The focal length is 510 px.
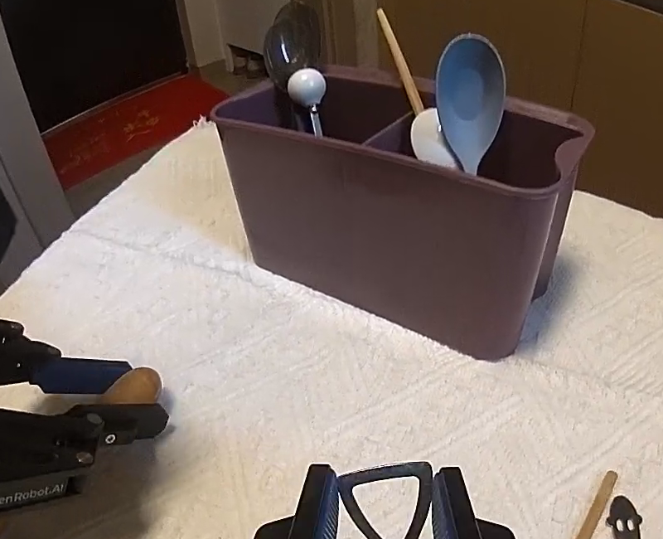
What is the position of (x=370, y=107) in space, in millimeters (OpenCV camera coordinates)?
(21, -97, 294)

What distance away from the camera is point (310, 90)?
0.283 meters

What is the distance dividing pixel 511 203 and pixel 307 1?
100.1cm

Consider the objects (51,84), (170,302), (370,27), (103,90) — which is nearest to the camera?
(170,302)

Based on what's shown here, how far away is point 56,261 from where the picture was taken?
1.220 ft

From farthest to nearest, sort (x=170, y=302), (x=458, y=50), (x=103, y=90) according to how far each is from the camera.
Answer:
(x=103, y=90), (x=170, y=302), (x=458, y=50)

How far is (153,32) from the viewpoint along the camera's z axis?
6.971ft

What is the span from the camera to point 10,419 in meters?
0.158

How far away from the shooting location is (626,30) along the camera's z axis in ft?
1.920

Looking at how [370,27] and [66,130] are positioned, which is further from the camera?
[66,130]

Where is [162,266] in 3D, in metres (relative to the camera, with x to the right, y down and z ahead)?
(-0.118, -0.004, 0.344)

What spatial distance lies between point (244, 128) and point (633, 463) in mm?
254

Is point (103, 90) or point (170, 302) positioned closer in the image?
point (170, 302)

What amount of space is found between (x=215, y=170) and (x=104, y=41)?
82.50 inches

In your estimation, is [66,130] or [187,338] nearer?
[187,338]

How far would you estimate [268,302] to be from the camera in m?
0.304

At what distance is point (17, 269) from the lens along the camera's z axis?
0.897m

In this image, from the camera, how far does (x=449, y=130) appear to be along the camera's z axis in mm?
246

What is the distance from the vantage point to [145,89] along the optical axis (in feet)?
7.392

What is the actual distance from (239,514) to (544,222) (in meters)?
0.184

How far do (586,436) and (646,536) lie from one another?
0.058m

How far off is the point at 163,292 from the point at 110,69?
224.4 centimetres

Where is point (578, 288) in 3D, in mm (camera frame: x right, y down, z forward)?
(150, 9, 285)
